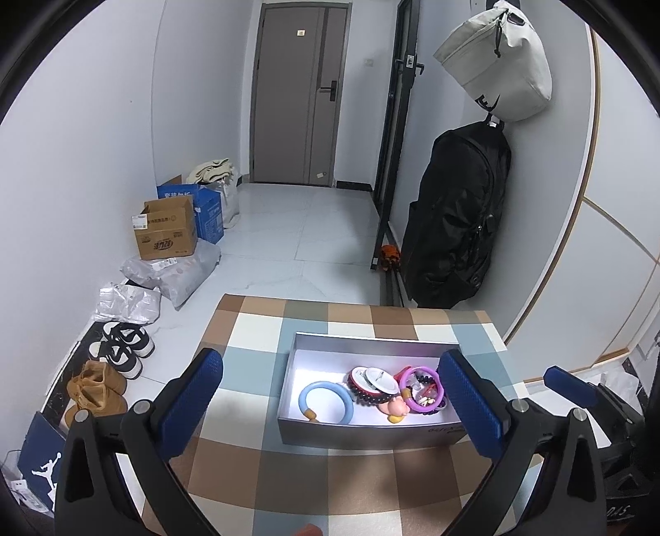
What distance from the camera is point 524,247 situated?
0.396 metres

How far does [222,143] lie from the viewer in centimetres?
172.5

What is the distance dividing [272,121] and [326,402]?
249.8cm

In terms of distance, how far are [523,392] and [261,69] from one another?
274.0 centimetres

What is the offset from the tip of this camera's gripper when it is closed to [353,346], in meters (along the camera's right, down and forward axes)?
(0.025, 0.032, 0.125)

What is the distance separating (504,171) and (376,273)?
0.881 meters

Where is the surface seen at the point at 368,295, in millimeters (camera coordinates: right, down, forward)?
(174, 60, 1106)

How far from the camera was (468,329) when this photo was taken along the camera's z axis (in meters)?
0.355

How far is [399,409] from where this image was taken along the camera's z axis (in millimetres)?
228

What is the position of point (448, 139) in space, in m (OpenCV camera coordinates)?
(0.272, -0.323, 0.467)

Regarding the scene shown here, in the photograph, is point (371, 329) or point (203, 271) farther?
point (203, 271)

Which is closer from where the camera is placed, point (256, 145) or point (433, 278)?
point (433, 278)

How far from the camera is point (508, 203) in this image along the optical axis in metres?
0.439

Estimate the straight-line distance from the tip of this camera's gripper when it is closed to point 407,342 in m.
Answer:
0.148

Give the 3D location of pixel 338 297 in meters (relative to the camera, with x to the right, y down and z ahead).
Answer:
(0.039, 0.068, 1.069)

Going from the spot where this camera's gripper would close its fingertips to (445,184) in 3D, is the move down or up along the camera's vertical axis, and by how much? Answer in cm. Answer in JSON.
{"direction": "up", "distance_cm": 24.1}

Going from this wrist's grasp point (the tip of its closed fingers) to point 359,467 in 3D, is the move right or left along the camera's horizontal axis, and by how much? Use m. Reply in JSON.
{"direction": "right", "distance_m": 0.029}

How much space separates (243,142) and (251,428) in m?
2.540

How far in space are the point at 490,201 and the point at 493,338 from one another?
266mm

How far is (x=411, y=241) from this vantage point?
637 millimetres

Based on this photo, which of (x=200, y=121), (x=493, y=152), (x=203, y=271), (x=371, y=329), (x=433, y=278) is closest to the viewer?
(x=371, y=329)

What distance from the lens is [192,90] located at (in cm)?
105.4

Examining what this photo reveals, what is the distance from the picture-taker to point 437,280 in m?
0.547

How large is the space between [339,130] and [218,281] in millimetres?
1854

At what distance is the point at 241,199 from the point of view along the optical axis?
1.946m

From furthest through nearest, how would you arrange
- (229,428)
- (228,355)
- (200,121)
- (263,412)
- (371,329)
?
1. (200,121)
2. (371,329)
3. (228,355)
4. (263,412)
5. (229,428)

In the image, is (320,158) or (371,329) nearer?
(371,329)
